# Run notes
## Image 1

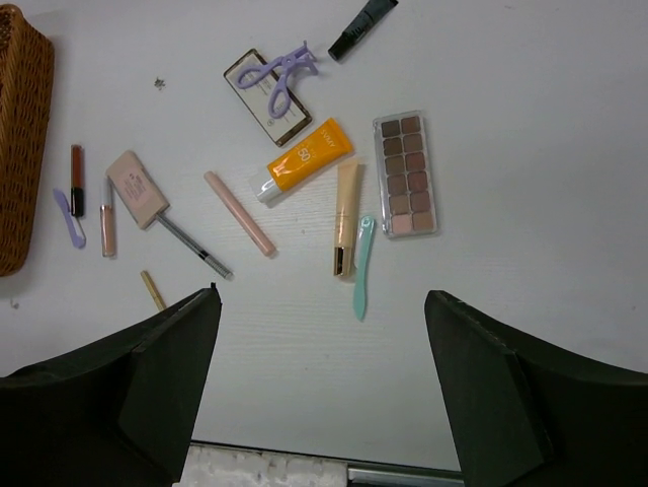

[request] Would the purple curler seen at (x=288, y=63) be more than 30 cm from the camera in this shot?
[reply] yes
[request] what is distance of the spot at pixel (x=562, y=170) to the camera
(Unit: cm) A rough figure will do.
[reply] 37 cm
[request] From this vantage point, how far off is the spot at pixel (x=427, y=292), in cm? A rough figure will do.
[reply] 38 cm
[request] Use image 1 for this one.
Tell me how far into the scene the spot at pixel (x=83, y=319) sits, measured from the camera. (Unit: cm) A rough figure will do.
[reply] 49 cm
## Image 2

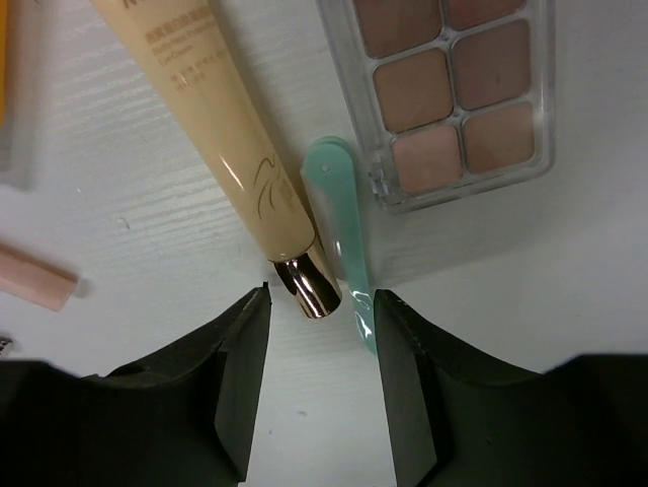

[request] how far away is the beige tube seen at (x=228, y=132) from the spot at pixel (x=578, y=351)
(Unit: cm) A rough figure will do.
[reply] 17 cm
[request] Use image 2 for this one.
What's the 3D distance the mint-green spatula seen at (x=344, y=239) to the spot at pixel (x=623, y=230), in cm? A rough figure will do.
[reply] 10 cm
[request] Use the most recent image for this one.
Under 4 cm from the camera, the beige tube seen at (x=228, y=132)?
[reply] no
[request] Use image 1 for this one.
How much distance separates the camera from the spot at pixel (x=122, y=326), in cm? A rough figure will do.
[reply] 47 cm
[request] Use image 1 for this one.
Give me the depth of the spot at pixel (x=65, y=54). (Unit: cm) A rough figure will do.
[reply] 60 cm
